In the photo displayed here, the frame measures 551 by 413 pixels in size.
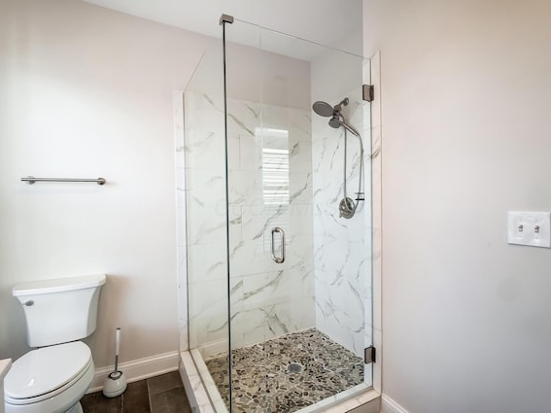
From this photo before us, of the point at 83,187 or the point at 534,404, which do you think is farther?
the point at 83,187

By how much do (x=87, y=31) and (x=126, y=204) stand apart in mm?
1206

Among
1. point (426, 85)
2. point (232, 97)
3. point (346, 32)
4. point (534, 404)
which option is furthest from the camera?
point (346, 32)

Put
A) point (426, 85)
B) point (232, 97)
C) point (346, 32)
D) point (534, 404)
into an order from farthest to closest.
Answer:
point (346, 32) > point (232, 97) > point (426, 85) > point (534, 404)

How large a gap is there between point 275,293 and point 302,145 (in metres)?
1.19

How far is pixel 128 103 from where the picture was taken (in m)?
2.01

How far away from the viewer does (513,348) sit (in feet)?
3.51

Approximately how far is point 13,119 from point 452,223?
254 cm

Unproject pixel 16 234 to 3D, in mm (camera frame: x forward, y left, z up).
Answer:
(1719, 1611, -174)

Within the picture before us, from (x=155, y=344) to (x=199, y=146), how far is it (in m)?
1.54

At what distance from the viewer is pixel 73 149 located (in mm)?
1854

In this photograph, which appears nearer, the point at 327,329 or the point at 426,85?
the point at 426,85

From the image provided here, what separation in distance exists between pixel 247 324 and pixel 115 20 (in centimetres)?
234

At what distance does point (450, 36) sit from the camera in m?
1.24

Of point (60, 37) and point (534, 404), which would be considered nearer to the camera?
point (534, 404)

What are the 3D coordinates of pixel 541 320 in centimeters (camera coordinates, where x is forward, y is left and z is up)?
(99, -96, -41)

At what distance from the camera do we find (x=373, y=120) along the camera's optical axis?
1640 millimetres

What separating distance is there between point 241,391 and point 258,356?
1.03ft

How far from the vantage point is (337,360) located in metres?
2.07

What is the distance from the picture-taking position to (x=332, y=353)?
216 centimetres

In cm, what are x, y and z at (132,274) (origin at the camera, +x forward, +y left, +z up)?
(203, 105, -50)

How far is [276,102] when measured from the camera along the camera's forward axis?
2.11m

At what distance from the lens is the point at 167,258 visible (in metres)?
2.16
